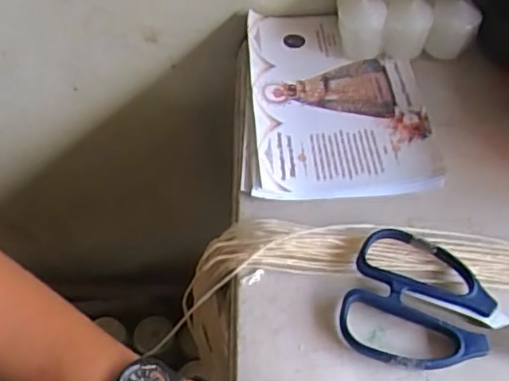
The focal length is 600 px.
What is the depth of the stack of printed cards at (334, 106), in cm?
50.3
